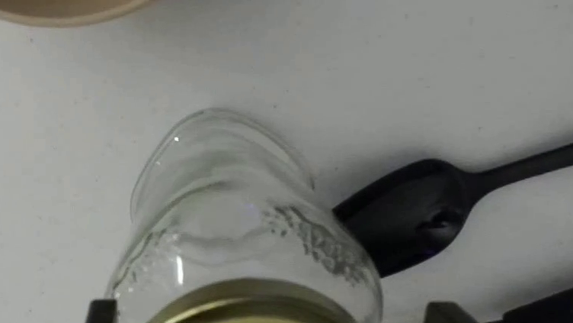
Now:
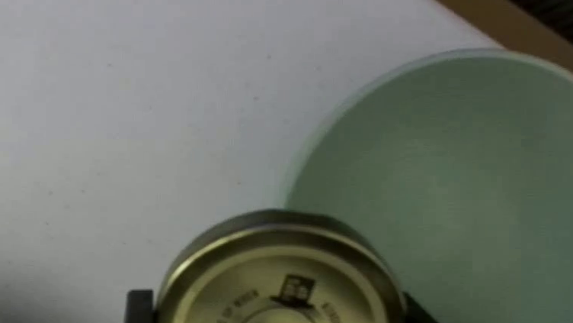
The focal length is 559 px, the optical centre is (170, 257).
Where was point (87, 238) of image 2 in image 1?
out of view
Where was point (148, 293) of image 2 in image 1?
on the gripper
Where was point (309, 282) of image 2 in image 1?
moved
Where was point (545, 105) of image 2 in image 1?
out of view
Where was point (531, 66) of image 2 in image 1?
out of view
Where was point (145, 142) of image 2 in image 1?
out of view
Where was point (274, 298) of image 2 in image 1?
moved
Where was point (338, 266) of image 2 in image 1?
moved
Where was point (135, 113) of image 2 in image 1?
out of view
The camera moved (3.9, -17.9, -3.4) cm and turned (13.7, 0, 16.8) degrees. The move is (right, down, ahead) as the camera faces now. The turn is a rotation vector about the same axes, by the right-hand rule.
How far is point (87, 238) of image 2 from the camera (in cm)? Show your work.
In image 1: out of view, so can't triangulate
Depth ≈ 28.6 cm
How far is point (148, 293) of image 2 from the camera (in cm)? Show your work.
In image 1: it moves with the camera, so can't triangulate
Depth ≈ 15.5 cm
